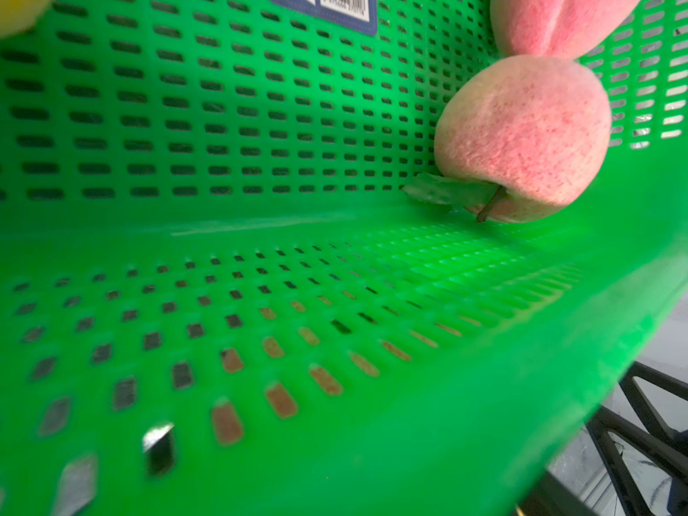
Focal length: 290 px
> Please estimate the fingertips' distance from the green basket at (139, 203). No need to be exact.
Around 0.09 metres, I'd say.
